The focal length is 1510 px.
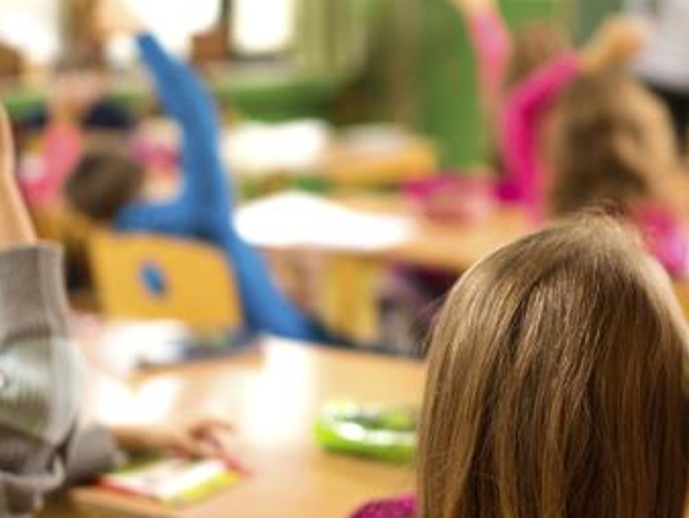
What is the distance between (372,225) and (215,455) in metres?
1.86

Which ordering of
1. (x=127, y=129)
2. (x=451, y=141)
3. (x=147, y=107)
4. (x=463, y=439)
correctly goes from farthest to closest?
(x=451, y=141) > (x=147, y=107) > (x=127, y=129) > (x=463, y=439)

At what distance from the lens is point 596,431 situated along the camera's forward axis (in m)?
1.06

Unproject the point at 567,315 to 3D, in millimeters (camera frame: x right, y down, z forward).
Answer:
(158, 40, 1064)

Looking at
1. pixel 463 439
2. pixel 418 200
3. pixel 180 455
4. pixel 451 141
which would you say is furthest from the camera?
pixel 451 141

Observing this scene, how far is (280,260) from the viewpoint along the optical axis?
14.2ft

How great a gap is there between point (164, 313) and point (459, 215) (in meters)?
1.04

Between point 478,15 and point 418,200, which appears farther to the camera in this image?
point 478,15

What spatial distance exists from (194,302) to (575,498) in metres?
1.68

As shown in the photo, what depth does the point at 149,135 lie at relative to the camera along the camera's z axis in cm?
542

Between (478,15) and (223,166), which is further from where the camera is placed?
(478,15)

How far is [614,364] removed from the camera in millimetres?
1061

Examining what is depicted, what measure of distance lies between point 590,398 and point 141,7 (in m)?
5.38

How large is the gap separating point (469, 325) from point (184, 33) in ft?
18.2

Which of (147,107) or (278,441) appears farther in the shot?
(147,107)

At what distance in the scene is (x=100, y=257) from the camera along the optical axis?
2.87 m

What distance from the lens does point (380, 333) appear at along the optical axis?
12.4ft

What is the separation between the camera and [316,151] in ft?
18.0

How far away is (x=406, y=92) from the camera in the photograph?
24.1 ft

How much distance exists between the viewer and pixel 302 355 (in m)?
2.30

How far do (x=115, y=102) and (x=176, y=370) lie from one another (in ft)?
11.2

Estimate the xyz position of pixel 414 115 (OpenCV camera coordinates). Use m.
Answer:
(0.35, -0.71, 7.41)

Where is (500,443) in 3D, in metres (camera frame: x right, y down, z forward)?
(0.11, 0.13, 1.07)
